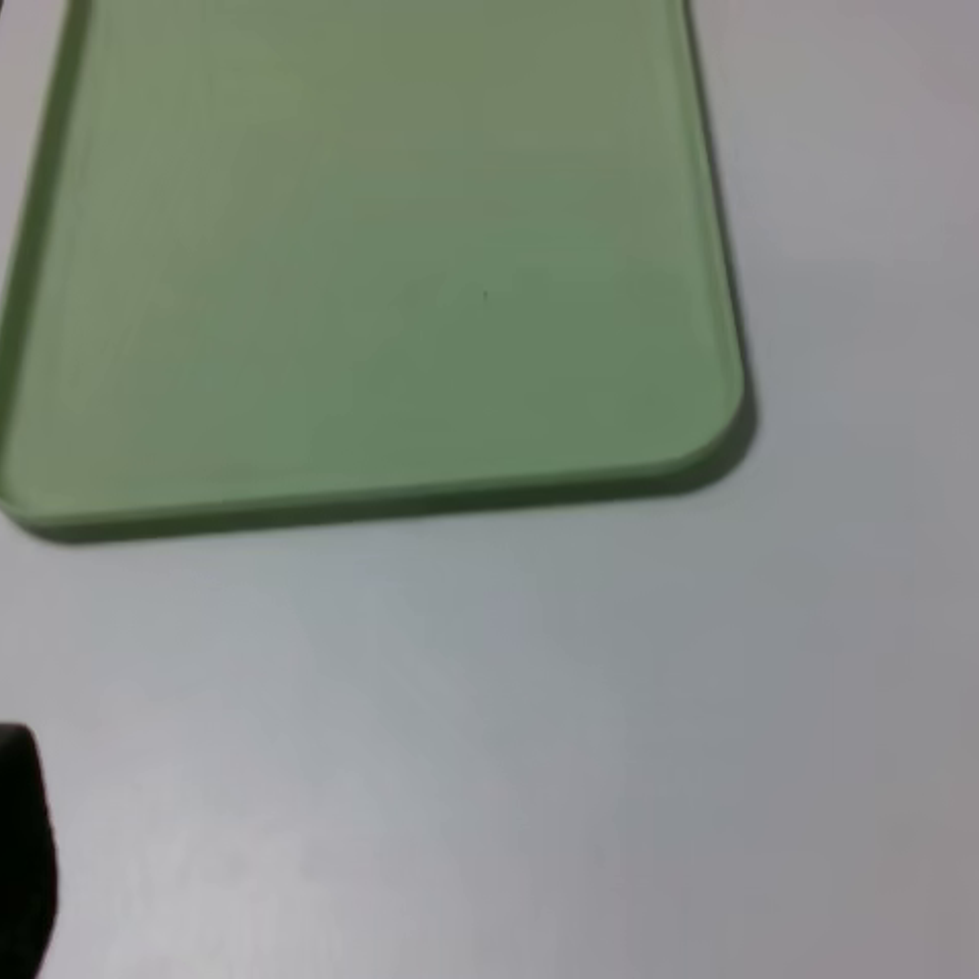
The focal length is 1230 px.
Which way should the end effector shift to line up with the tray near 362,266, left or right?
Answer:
left
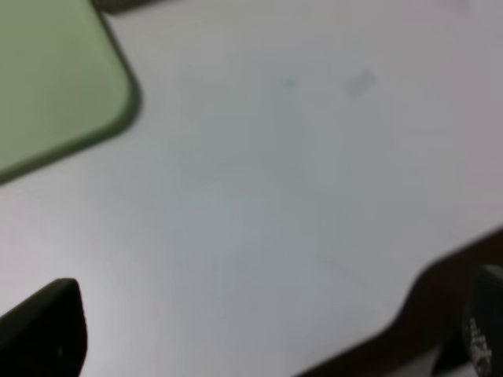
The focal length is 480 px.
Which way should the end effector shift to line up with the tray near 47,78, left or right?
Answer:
left
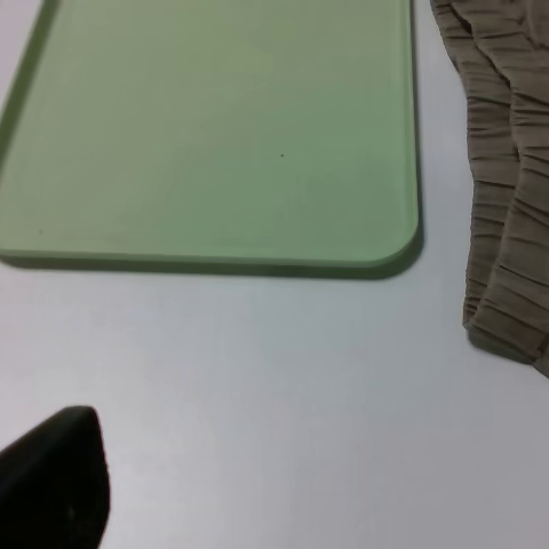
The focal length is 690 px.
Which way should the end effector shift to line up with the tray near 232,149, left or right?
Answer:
left
